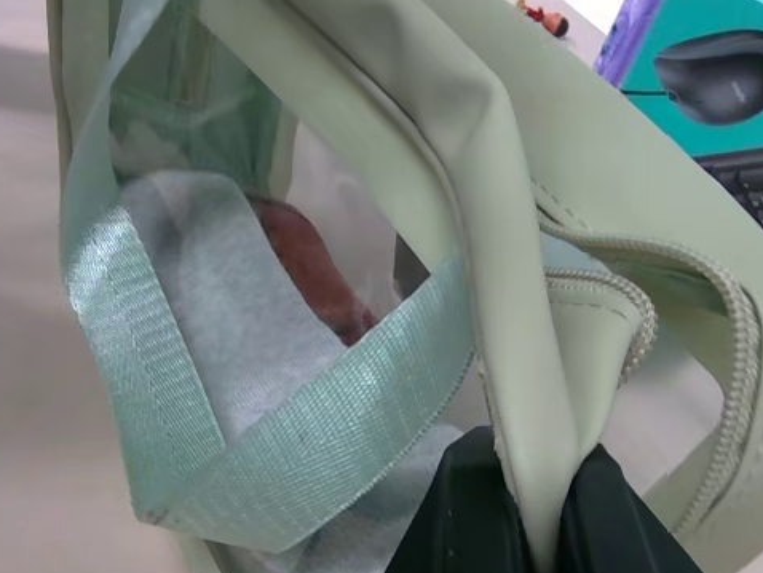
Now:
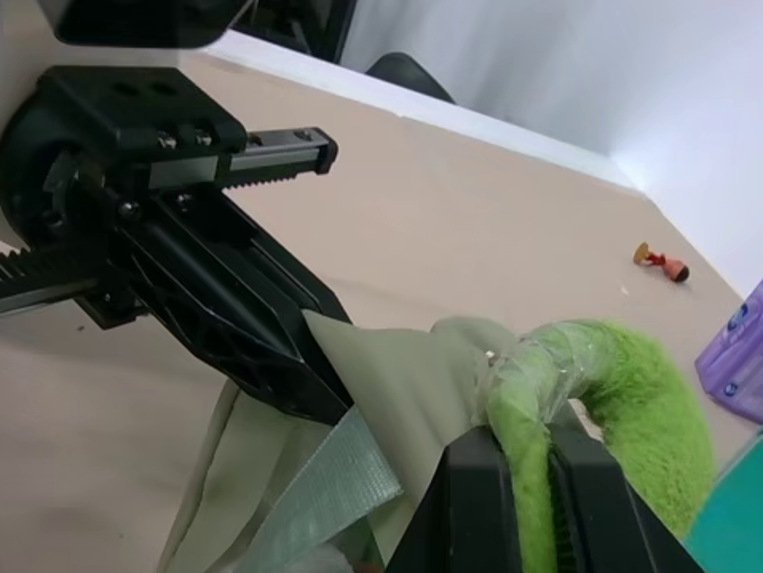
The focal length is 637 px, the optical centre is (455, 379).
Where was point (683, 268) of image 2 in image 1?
[562, 21]
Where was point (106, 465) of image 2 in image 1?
[20, 179]
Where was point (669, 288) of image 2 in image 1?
[550, 41]
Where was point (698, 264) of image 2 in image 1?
[575, 17]
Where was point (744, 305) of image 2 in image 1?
[614, 25]
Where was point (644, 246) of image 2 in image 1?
[521, 2]
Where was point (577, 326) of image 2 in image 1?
out of view
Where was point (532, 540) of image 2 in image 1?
moved
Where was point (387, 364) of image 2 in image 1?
out of view
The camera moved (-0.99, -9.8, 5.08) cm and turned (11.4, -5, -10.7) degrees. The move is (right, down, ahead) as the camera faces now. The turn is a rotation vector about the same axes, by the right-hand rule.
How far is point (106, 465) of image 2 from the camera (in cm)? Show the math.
Match in image 1: (20, 179)
Lens distortion: small
With the camera's turn undone = (20, 179) rotated by (-11.4, 5, 10.7) degrees = (144, 254)
Shift in y = 254 - 465 = -211 px
Pixels from centre = 254 - 379 = -125 px
Depth = (focal length * move down - pixels from centre * move ahead) / shift = (637 * (-9.8) - (-125) * 5.08) / (-211) = (-6242.6 - (-635)) / (-211) = -5607.6 / (-211) = 26.6 cm
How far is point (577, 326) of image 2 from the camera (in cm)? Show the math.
Match in image 1: out of view, so can't triangulate
Estimated depth ~ 11.2 cm
